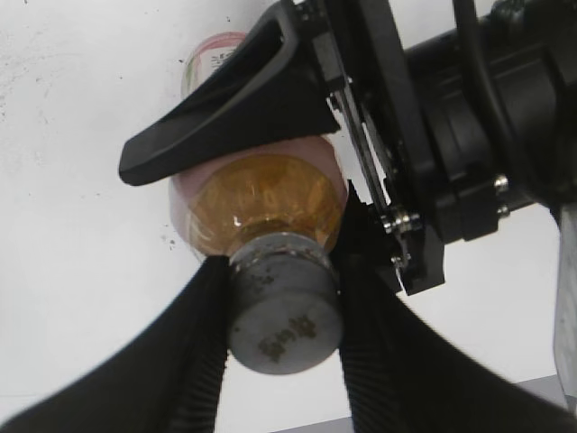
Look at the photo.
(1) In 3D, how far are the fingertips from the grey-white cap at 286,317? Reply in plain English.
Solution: The distance from the fingertips to the grey-white cap at 286,317 is 2.2 centimetres.
